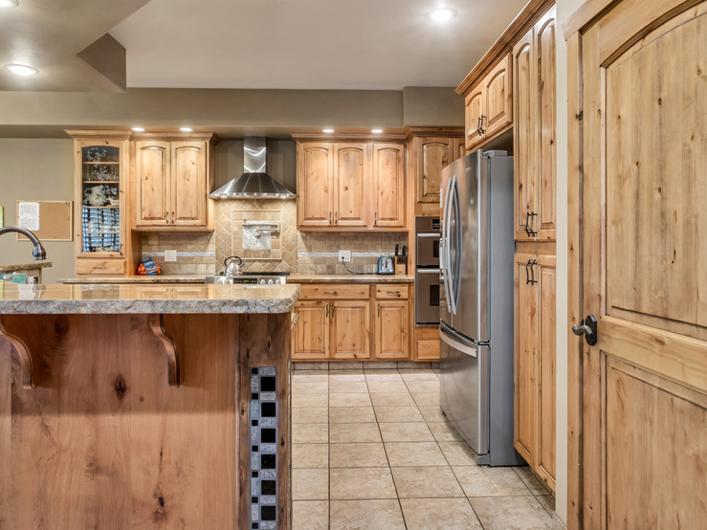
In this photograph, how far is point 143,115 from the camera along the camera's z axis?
4.38 meters

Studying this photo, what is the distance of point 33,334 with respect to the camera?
1437 millimetres

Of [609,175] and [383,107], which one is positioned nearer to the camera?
[609,175]

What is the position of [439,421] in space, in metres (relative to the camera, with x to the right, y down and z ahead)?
(0.60, 1.09, 3.31)

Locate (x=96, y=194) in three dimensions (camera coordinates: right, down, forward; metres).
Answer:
(-2.57, -0.71, 4.58)

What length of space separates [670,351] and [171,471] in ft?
4.94

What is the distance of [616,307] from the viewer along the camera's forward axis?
152 centimetres

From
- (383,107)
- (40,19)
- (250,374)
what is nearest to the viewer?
(250,374)

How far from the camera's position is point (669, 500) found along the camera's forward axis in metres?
1.32

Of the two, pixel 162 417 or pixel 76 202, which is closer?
pixel 162 417

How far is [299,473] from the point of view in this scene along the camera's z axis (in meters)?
2.55

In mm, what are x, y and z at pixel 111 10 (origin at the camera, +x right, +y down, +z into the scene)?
(-1157, -1220, 2154)

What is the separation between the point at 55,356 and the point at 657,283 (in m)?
1.82

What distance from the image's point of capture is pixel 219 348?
4.79 ft

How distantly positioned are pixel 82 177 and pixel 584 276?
462 centimetres

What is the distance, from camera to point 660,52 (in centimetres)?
128

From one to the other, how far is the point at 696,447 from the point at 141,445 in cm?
157

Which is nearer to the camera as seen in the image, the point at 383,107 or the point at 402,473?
the point at 402,473

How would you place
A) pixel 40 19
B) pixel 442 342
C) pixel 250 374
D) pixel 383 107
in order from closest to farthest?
pixel 250 374 < pixel 40 19 < pixel 442 342 < pixel 383 107

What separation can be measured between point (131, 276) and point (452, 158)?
11.0 feet

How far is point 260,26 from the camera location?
125 inches

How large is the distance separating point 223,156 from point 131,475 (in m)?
4.06

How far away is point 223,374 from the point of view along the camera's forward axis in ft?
4.81
